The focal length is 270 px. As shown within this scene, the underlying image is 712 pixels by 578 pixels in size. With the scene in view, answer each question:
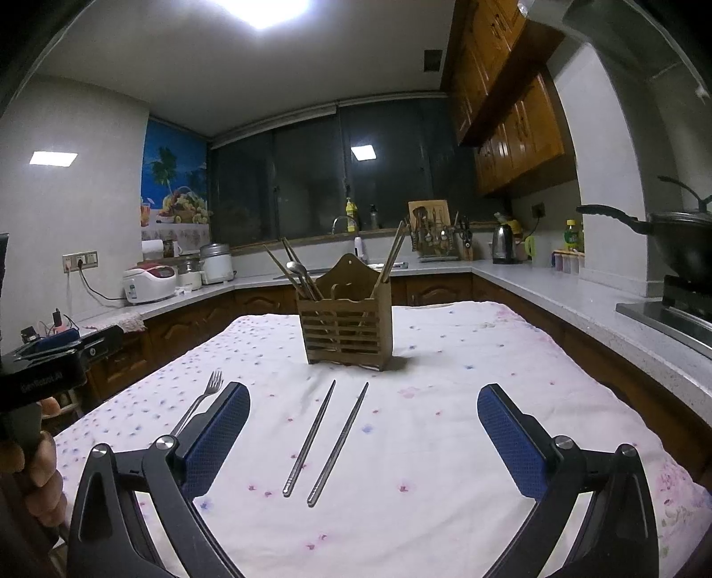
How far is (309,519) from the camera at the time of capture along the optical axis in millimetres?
164

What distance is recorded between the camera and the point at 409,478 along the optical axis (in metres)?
0.203

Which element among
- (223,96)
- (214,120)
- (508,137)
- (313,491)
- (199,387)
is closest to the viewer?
(313,491)

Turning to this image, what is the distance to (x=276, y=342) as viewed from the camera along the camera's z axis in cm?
60.6

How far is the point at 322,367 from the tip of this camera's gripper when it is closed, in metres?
0.338

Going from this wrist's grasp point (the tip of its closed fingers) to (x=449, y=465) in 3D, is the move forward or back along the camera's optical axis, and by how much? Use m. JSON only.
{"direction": "forward", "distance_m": 0.081}

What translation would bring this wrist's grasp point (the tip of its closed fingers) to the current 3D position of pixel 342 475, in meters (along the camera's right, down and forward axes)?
(-0.018, 0.120, 0.086)

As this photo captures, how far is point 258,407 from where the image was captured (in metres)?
0.335

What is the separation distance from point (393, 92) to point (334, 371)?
2.368m

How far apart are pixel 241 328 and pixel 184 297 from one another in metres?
0.860

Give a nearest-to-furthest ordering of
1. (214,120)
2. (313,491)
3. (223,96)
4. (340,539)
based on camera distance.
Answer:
(340,539) → (313,491) → (223,96) → (214,120)

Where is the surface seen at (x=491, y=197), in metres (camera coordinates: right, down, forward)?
(1.041, -0.853, 1.893)

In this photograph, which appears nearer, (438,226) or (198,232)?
(438,226)

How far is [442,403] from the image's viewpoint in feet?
1.024

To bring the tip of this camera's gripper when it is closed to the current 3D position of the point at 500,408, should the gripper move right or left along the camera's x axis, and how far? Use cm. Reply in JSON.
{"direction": "right", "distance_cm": 5.0}

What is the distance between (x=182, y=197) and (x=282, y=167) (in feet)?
3.065

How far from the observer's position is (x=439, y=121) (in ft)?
6.071

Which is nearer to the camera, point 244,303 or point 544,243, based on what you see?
point 544,243

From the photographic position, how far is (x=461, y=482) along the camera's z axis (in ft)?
0.609

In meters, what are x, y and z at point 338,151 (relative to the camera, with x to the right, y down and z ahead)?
(-0.186, -1.283, 2.045)

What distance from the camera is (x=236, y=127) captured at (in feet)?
6.657

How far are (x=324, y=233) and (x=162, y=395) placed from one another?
1.976 meters

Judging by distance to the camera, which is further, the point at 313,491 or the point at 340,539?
the point at 313,491

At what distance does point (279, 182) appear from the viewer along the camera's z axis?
2.174m

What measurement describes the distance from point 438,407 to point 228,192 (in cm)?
264.8

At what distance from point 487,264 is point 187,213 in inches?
93.12

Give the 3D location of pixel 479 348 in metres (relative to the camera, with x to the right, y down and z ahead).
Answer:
(0.214, 0.079, 0.456)
